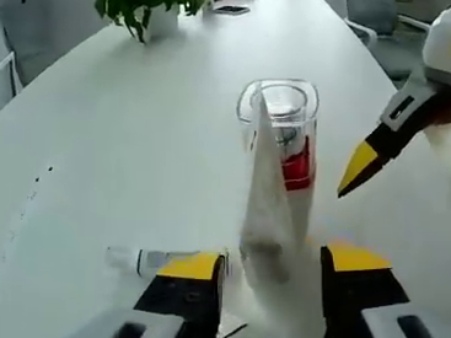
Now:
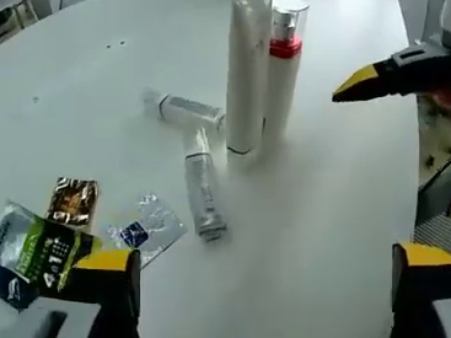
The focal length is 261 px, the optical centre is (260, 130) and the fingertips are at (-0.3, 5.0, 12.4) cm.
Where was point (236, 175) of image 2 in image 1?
[281, 312]
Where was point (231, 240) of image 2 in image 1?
out of view
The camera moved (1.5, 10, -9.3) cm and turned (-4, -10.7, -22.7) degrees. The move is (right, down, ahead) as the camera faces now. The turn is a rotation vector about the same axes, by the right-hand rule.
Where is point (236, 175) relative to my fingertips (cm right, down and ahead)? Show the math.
Same point in image 1: (281, 312)
Lens distortion: too large to triangulate
Depth ~ 28.1 cm
Right of the camera = (x - centre x) * depth / focal length = (236 - 260) * 28.1 / 261 = -2.6 cm
Down from the camera = (y - centre y) * depth / focal length = (175 - 130) * 28.1 / 261 = 4.8 cm
Offset = (right, down, depth) - fingertips = (-2.6, 4.8, 28.1) - (-0.3, 5.0, 12.4) = (-2.3, -0.2, 15.7) cm
Between the fingers? no
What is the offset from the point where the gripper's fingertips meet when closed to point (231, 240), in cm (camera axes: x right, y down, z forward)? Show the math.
Same point in image 1: out of view, so can't triangulate
Depth ~ 22.6 cm
Right of the camera ~ -2.7 cm
Down from the camera ~ 10.2 cm
Offset = (right, down, depth) - fingertips = (-2.7, 10.2, 22.6) - (-0.3, 5.0, 12.4) = (-2.4, 5.2, 10.2) cm
Between the fingers? no
